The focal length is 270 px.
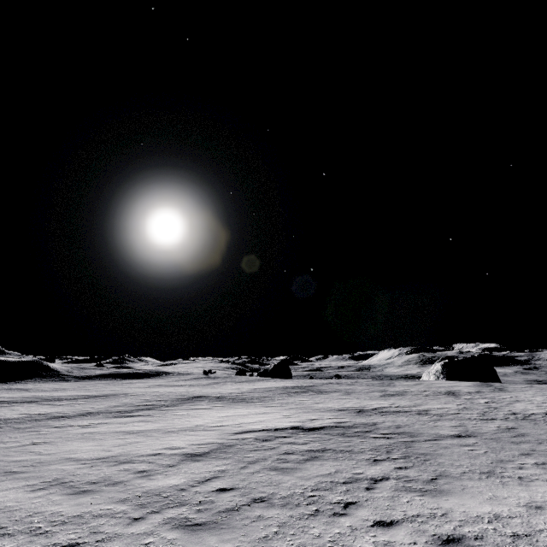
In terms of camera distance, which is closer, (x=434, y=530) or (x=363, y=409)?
(x=434, y=530)

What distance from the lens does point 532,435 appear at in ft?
44.6

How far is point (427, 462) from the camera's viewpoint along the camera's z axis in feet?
31.5

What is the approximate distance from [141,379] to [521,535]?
81.8 metres

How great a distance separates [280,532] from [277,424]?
1259cm

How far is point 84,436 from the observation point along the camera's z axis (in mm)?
15195

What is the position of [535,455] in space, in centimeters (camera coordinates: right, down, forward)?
(1003, 696, 1048)

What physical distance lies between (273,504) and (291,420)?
42.2 feet

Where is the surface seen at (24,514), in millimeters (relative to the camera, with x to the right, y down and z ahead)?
(-5679, 5484, 6234)

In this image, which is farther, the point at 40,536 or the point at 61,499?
the point at 61,499

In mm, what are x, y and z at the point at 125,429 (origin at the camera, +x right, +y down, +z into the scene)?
(-9116, 9588, 16812)

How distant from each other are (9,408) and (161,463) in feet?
94.9

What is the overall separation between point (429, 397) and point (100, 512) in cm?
3538

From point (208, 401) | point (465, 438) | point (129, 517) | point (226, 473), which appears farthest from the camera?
point (208, 401)

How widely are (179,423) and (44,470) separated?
9661 mm

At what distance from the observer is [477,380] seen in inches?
2151

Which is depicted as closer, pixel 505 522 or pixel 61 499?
pixel 505 522

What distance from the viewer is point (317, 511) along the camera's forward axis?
622 cm

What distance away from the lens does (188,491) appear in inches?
290

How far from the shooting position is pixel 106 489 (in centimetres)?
764

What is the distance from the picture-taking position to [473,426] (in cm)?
1571

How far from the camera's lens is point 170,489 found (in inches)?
297

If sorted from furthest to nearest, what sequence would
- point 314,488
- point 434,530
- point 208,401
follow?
point 208,401 > point 314,488 > point 434,530
